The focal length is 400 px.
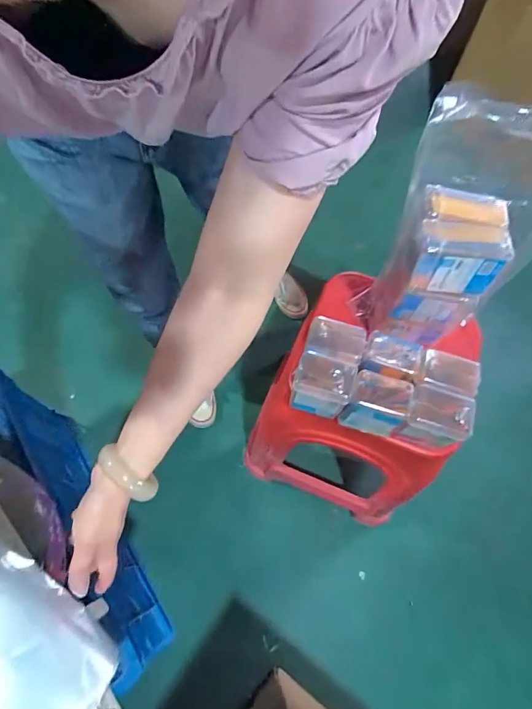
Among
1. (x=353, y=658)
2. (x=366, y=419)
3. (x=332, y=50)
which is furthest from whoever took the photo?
(x=353, y=658)

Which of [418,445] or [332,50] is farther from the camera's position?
[418,445]

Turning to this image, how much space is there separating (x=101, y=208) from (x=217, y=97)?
412mm

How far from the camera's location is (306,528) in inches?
40.17

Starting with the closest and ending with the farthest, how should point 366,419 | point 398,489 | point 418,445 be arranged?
point 366,419, point 418,445, point 398,489

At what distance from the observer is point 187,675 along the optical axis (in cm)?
87.9

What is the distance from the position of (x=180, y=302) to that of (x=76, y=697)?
38.6 centimetres

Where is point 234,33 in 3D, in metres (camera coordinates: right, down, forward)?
(-0.017, -0.170, 0.211)

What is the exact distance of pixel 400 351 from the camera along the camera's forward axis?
55.3 centimetres

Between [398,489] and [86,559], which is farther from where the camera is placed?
[398,489]

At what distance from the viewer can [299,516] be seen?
1.031 metres

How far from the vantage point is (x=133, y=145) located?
56.4cm

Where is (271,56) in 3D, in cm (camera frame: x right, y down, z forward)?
(0.3, -15.9, 21.3)

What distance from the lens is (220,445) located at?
3.465 feet

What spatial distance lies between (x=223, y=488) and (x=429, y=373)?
0.667 meters

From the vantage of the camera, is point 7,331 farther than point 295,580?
Yes

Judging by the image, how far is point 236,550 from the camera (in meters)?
0.983

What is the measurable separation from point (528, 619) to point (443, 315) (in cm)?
137.2

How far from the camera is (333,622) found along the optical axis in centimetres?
94.7

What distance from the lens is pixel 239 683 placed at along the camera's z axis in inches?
33.64

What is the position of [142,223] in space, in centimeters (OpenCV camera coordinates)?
(-20.8, -22.0, 66.9)

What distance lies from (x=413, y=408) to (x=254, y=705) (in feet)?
2.471

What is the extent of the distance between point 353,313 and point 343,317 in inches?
0.78
